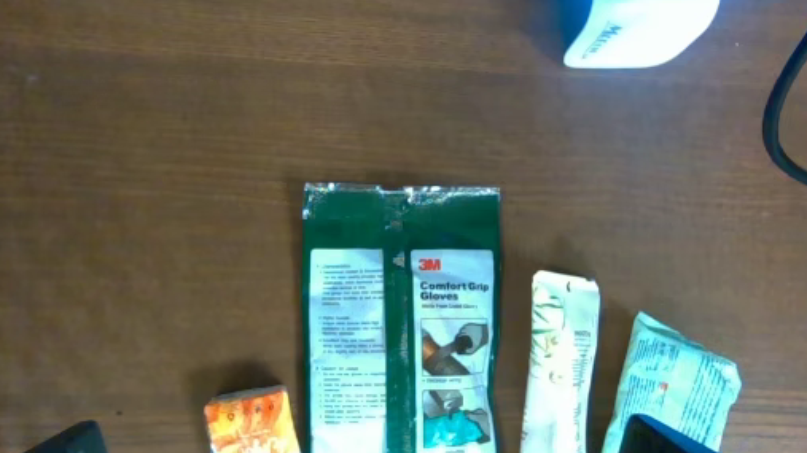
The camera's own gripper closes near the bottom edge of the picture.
hand move to the scanner at (639, 23) = 18.1 cm to the right, 6.7 cm up, 30.8 cm forward
